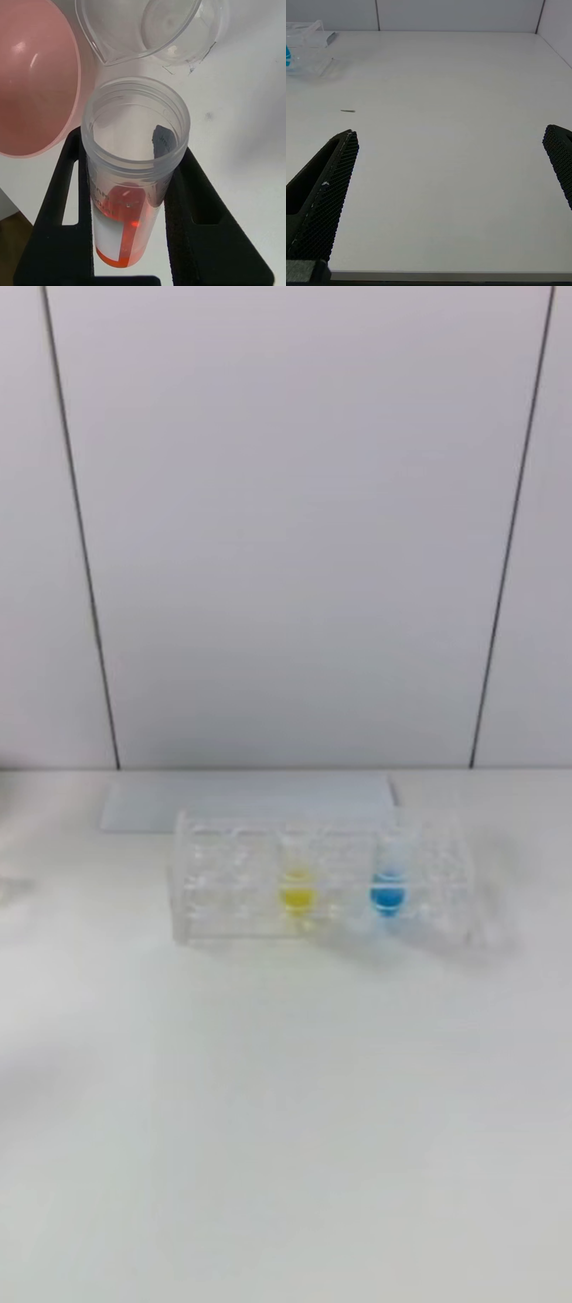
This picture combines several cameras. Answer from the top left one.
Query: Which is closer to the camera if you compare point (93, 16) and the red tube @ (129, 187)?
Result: the red tube @ (129, 187)
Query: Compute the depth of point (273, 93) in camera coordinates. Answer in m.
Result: 0.25 m
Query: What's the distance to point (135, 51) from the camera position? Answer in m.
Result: 0.28 m
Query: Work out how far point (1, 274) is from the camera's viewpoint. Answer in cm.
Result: 159 cm
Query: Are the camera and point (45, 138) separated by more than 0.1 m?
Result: yes
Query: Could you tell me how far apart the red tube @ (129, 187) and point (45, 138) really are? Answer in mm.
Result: 216 mm
